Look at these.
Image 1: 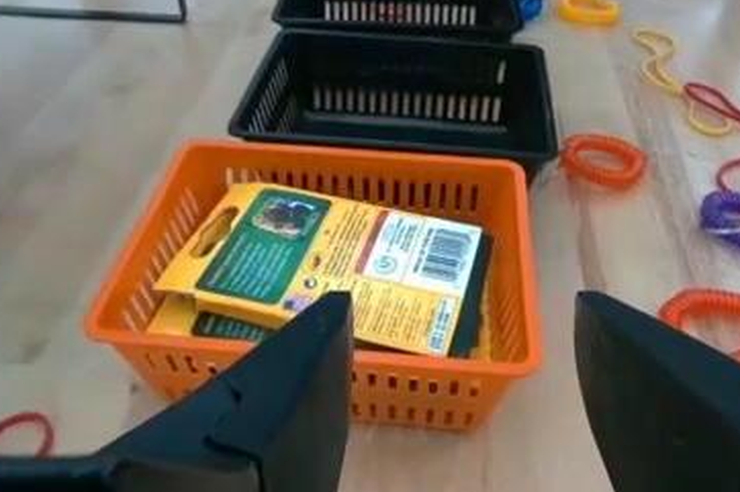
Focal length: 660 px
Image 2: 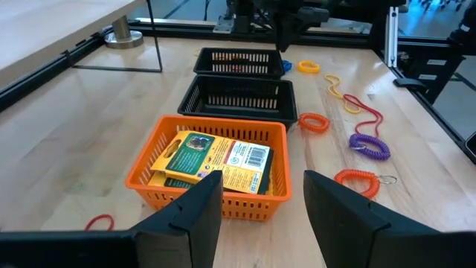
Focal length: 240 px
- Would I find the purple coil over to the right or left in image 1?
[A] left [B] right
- B
